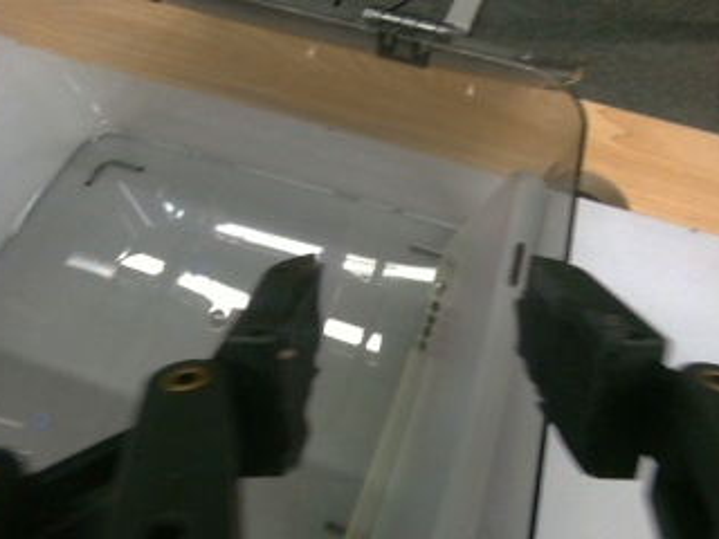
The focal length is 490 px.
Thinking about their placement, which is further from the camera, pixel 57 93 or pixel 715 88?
pixel 715 88

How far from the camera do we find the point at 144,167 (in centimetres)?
25.7

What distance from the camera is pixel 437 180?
0.258m

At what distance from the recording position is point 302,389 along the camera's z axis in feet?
0.268

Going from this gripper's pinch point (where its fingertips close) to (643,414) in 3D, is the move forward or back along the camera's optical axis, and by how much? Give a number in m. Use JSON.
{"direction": "back", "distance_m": 0.041}

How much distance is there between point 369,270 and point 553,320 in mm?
152

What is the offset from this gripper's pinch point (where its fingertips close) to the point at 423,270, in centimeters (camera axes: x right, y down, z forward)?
(1.9, -0.6, 12.1)

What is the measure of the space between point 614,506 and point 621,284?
0.333 feet

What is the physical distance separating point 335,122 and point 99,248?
0.453 ft

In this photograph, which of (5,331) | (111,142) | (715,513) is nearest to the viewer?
(715,513)

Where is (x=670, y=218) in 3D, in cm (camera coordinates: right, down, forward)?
(18.2, -3.0, 27.9)

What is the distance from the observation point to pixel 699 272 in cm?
23.9

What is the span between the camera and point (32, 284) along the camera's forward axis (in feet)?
0.738

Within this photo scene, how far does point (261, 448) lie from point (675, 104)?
147.5cm

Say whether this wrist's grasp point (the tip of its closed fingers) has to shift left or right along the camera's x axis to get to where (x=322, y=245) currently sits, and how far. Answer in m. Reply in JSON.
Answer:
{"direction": "left", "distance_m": 0.030}

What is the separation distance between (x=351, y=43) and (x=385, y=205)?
0.090 m

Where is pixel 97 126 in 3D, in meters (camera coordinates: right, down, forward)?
(-0.142, -0.078, 0.268)

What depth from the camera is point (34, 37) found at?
0.306m

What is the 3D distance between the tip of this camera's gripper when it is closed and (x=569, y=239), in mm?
45

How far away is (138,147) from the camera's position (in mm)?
263

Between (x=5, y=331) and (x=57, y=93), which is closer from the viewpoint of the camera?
(x=5, y=331)

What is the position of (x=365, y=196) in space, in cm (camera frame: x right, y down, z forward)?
(0.3, -3.8, 25.2)

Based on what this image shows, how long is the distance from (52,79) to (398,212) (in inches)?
8.47

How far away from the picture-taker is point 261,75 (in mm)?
295

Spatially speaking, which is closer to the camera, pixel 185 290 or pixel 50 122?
pixel 185 290

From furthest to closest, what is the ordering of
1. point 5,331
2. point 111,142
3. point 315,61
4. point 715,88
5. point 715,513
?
point 715,88
point 315,61
point 111,142
point 5,331
point 715,513

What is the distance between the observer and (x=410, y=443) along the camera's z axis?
0.643 feet
